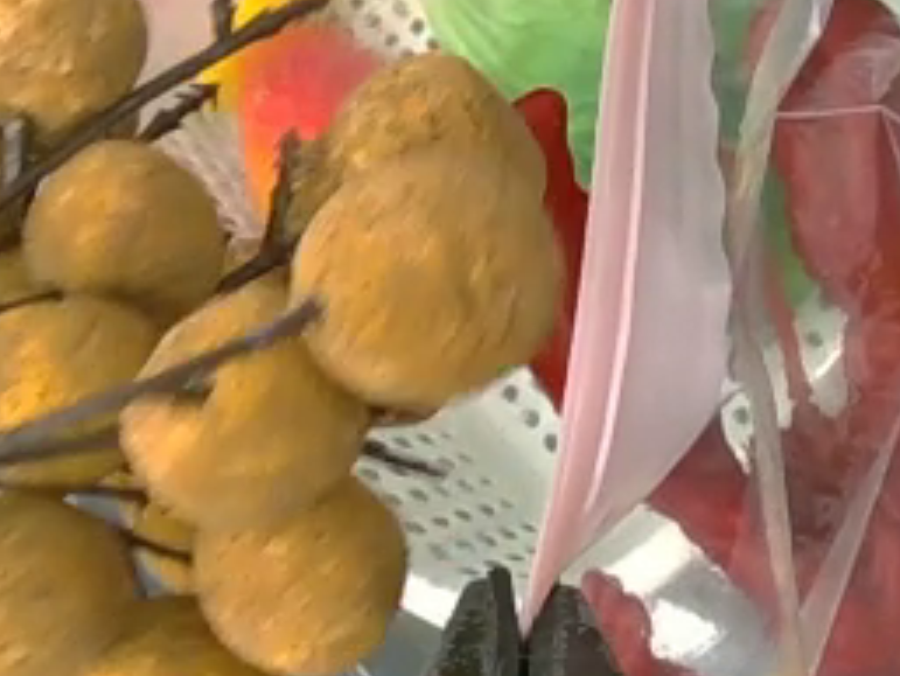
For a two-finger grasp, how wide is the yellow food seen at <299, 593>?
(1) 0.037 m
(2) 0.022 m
2

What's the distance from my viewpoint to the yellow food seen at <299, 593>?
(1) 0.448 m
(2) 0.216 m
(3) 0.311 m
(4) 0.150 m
4

